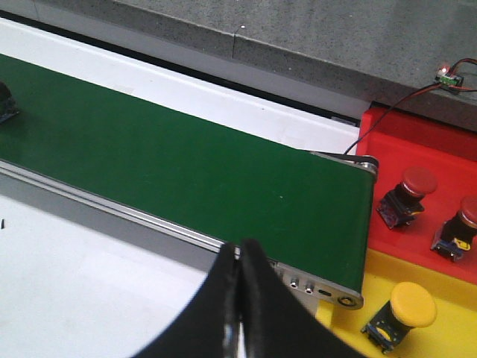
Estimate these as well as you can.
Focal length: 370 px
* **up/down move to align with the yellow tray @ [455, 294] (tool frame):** Down by 7.3 in.
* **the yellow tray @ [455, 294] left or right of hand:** Right.
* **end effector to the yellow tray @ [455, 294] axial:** 8.7 in.
